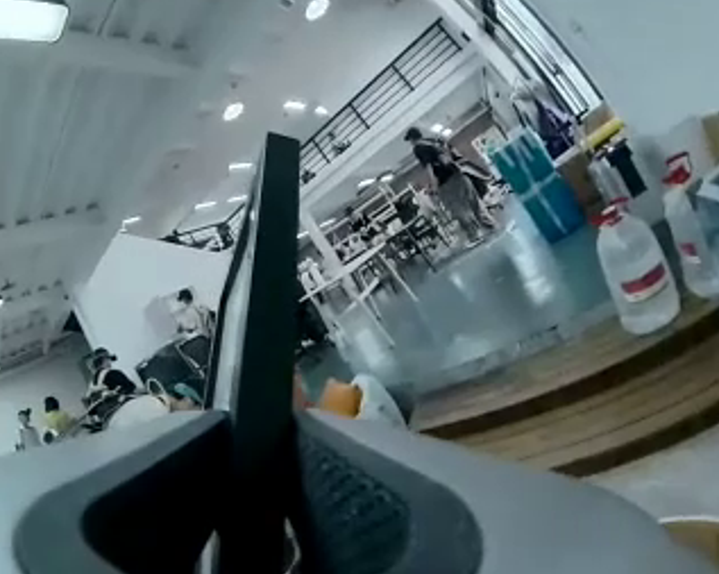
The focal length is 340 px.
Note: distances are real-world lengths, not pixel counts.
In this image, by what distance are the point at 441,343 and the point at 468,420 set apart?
0.799 meters

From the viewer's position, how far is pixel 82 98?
1460 millimetres

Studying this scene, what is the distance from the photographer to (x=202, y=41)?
168.0 centimetres

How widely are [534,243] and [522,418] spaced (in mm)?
2024

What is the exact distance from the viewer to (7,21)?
0.581m

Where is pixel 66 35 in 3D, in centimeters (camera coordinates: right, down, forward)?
(-138.8, -126.5, 100.6)

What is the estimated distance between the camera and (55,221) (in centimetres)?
225.4

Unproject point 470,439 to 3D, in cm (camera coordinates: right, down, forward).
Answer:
(55.5, 72.9, 165.3)

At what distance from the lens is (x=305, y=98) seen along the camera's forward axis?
6.413 meters

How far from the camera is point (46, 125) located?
1.399 m

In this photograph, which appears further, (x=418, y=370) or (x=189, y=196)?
(x=189, y=196)

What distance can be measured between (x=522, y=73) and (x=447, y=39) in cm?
186.9

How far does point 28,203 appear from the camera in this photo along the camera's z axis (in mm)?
1838

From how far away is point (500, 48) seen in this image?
4.992m

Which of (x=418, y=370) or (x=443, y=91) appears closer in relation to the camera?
(x=418, y=370)

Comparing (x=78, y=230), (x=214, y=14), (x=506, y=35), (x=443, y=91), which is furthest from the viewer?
(x=443, y=91)

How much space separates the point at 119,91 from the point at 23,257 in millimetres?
2266

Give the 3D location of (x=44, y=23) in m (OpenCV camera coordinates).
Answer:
(-1.160, -1.026, 0.710)

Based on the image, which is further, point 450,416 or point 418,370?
point 418,370

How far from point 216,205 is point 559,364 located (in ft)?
21.922

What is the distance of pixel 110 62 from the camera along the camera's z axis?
127.4 cm

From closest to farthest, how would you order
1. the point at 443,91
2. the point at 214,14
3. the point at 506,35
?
the point at 214,14, the point at 506,35, the point at 443,91

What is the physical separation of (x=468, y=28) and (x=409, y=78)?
1.646 m
